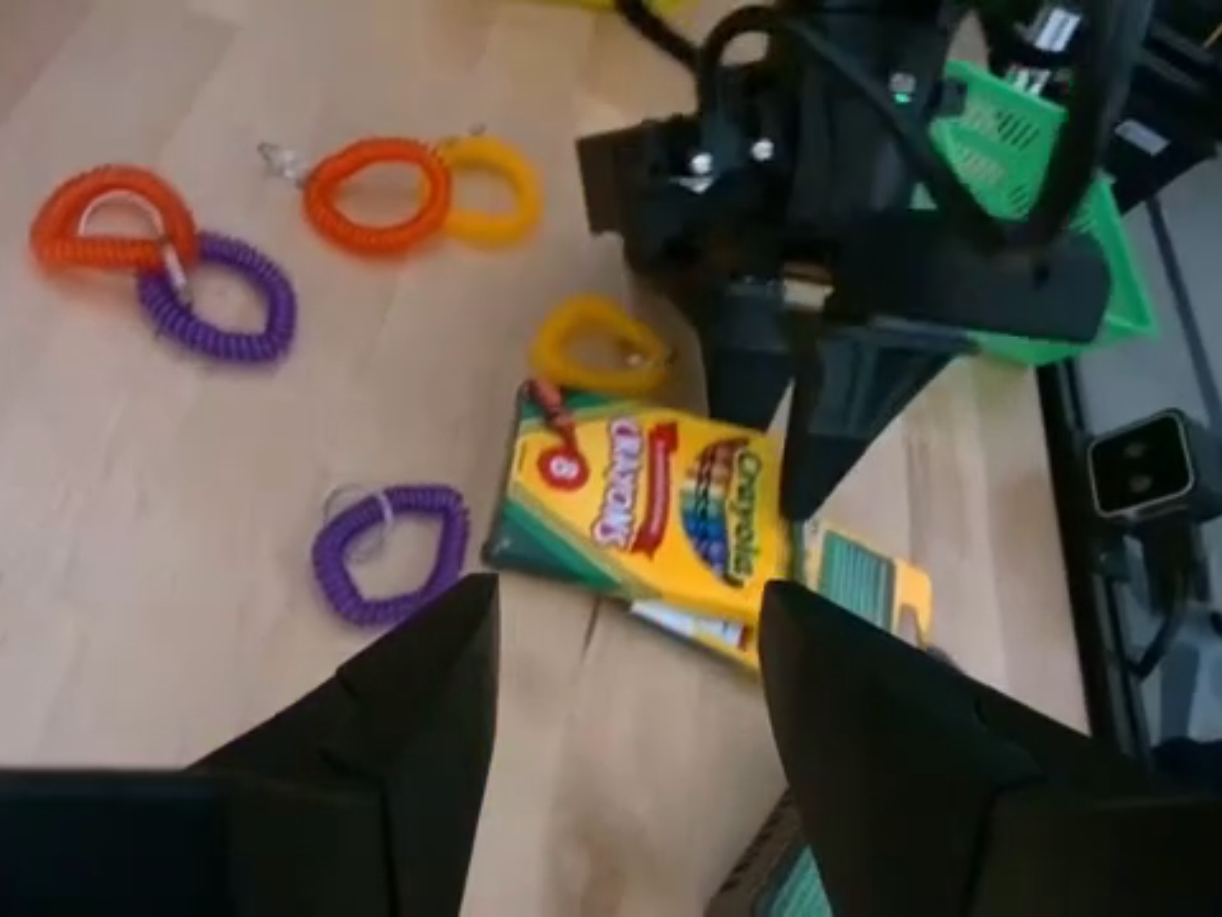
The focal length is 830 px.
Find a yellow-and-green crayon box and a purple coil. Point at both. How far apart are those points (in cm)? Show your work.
Yellow-and-green crayon box: at (637, 518), depth: about 27.9 cm
Purple coil: at (428, 500), depth: about 27.1 cm
Gap in the image plane: about 7.0 cm
Depth gap = 27.9 - 27.1 = 0.8 cm
Straight-line distance = sqrt(gap in the image plane^2 + depth gap^2) = sqrt(7.0^2 + 0.8^2) = 7.0 cm
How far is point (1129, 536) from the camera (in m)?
0.372
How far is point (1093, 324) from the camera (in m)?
0.214
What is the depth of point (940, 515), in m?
0.365
